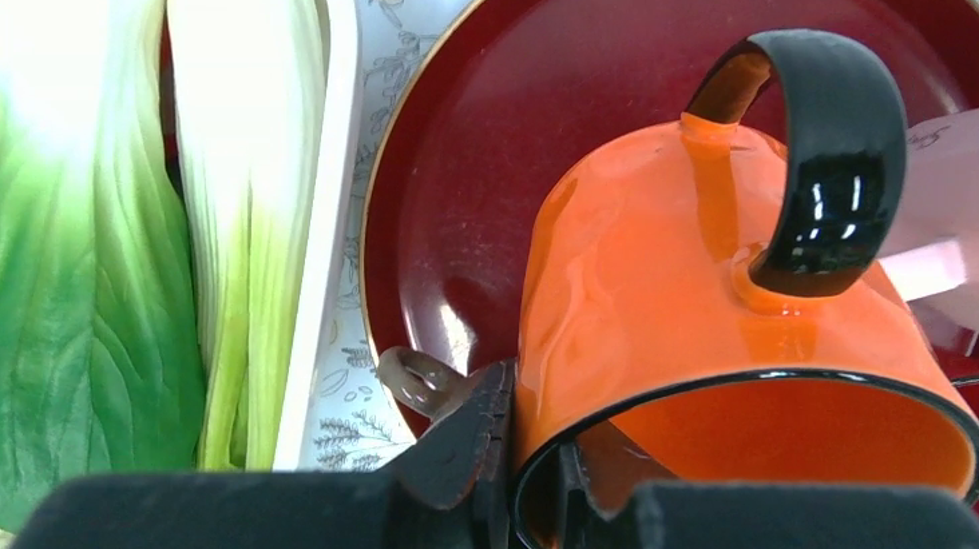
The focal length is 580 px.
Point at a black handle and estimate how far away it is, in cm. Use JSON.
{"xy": [847, 124], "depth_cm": 7.4}
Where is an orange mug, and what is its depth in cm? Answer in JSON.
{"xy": [720, 342], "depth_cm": 8.7}
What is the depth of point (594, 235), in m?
0.12
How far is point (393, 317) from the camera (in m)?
0.27
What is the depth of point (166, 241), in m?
0.22
